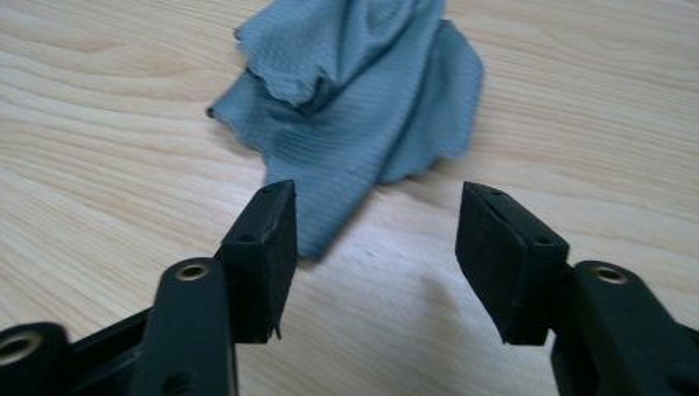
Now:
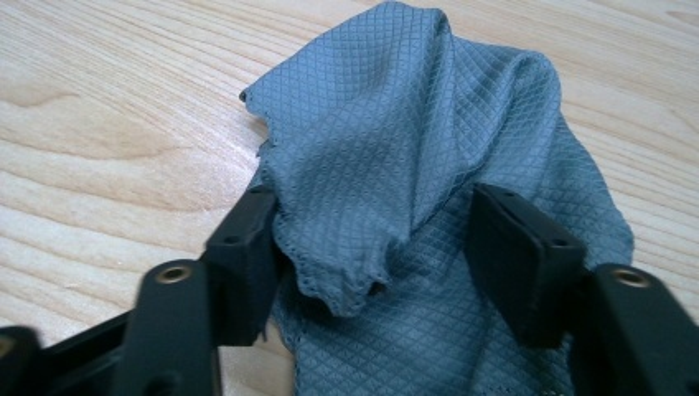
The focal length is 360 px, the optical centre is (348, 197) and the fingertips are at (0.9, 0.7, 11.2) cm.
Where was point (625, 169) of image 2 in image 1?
[506, 64]
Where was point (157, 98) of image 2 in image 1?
[178, 42]
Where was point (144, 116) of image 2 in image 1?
[170, 53]
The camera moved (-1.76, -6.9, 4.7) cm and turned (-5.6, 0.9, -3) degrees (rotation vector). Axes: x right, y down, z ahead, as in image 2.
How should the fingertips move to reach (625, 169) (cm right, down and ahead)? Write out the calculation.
Match in image 1: (506, 64)
Lens distortion: small
Without the rotation = (506, 64) rotated by (5.6, -0.9, 3) degrees = (514, 32)
Parallax in y = 32 − 169 = -137 px
Pixels from centre = 32 − 197 = -165 px
Depth = (focal length × move down − pixels from centre × move ahead) / parallax = (360 × (-6.9) − (-165) × 4.7) / (-137) = (-2484 − (-775.5)) / (-137) = -1708.5 / (-137) = 12.5 cm
Right of the camera ≈ 9.8 cm
Down from the camera ≈ -1.0 cm
From the fingertips = (right, down, depth) − fingertips = (9.8, -1.0, 12.5) − (0.9, 0.7, 11.2) = (8.9, -1.7, 1.3) cm
Between the fingers? no
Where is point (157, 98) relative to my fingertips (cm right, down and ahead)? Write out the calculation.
Match in image 1: (178, 42)
Lens distortion: small
Without the rotation = (178, 42) rotated by (5.6, -0.9, 3) degrees = (172, -13)
Parallax in y = -13 − 98 = -111 px
Pixels from centre = -13 − 197 = -210 px
Depth = (focal length × move down − pixels from centre × move ahead) / parallax = (360 × (-6.9) − (-210) × 4.7) / (-111) = (-2484 − (-987)) / (-111) = -1497 / (-111) = 13.5 cm
Right of the camera = (x − centre x) × depth / focal length = (157 − 348) × 13.5 / 360 = -7.2 cm
Down from the camera = (y − centre y) × depth / focal length = (98 − 197) × 13.5 / 360 = -3.7 cm
From the fingertips = (right, down, depth) − fingertips = (-7.2, -3.7, 13.5) − (0.9, 0.7, 11.2) = (-8.1, -4.4, 2.3) cm
Between the fingers? no
